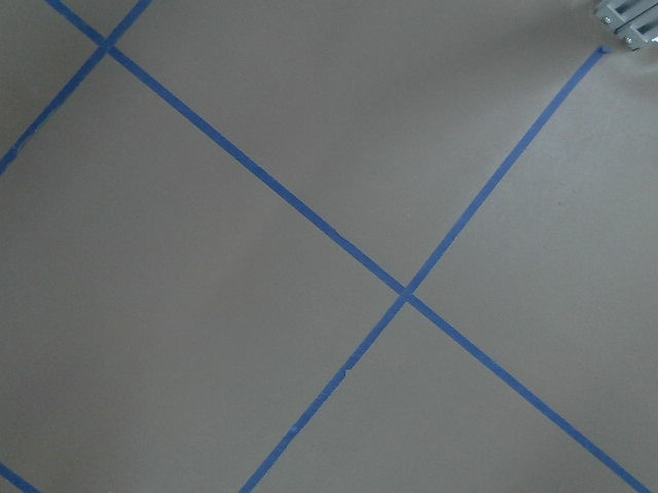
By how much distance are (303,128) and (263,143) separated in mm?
44

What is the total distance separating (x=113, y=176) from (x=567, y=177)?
48.0cm

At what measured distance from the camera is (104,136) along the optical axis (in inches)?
18.87

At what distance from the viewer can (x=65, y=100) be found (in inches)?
18.73

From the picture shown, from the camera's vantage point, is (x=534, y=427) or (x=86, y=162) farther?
(x=534, y=427)

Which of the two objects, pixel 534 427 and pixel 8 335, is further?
pixel 534 427

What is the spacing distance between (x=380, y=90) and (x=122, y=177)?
280 millimetres

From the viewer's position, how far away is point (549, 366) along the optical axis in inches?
20.67

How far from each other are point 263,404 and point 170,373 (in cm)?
10.1

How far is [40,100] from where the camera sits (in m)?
0.473

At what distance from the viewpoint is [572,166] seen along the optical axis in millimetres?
525

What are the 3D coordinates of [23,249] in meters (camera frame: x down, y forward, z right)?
(0.000, 0.473, -0.304)

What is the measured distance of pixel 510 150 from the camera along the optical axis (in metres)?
0.519

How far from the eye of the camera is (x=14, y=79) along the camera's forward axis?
47.1 centimetres

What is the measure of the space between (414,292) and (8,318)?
0.411m

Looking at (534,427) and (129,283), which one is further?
(534,427)

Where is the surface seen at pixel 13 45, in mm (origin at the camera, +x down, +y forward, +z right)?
(-202, 470, -313)

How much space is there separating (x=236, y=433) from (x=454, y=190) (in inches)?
13.52

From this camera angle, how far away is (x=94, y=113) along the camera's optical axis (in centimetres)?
47.8

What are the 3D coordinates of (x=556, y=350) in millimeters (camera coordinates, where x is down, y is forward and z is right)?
(112, 526, 250)

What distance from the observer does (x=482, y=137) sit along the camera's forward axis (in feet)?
1.692
